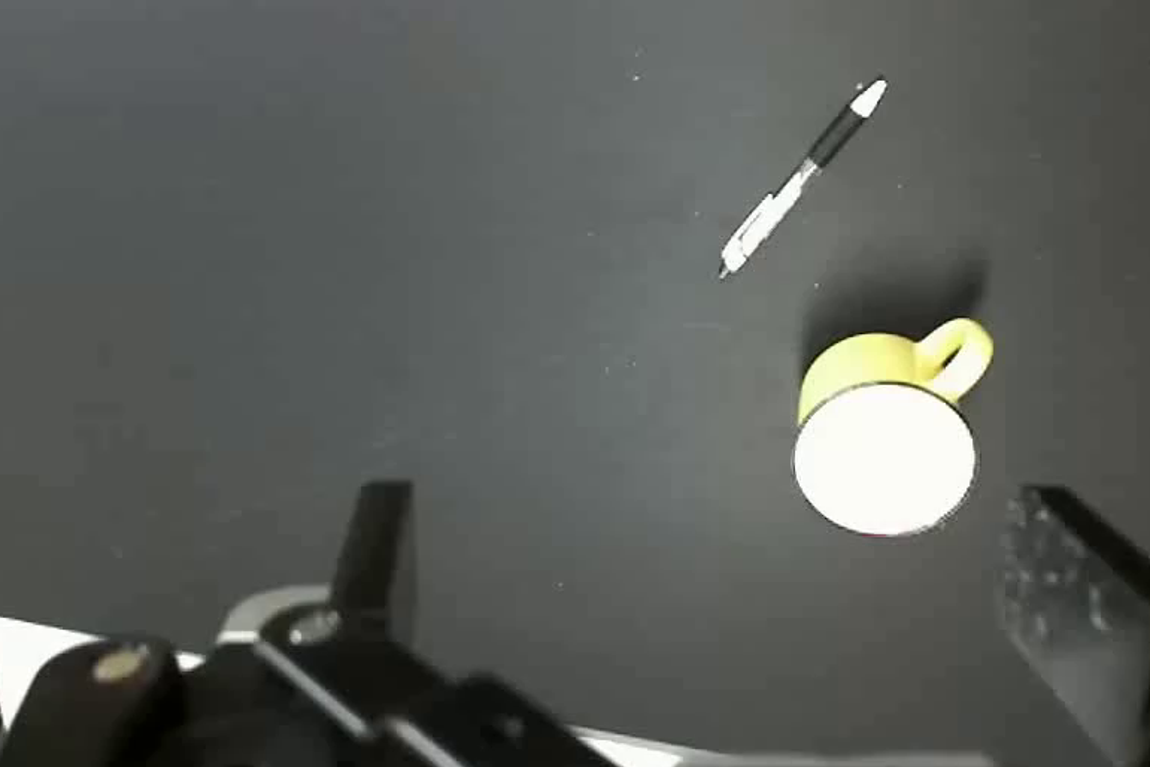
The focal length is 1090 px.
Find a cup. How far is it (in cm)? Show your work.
Position in the image: (885, 440)
Opposite edges: (871, 534), (901, 337)
Apparent span = √((901 − 871)² + (534 − 337)²) = 199 px
Actual span ≈ 11.4 cm
Distance from the camera = focal length × actual span ÷ apparent span = 1090 × 11.4 ÷ 199 = 62.4 cm
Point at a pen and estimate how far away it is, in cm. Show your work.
Position in the image: (852, 117)
Opposite edges: (719, 270), (883, 78)
Apparent span = √((883 − 719)² + (270 − 78)²) = 253 px
Actual span ≈ 13.8 cm
Distance from the camera = focal length × actual span ÷ apparent span = 1090 × 13.8 ÷ 253 = 59.5 cm
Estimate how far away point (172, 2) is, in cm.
66.4
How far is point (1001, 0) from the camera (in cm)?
56.0
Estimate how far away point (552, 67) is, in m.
0.63
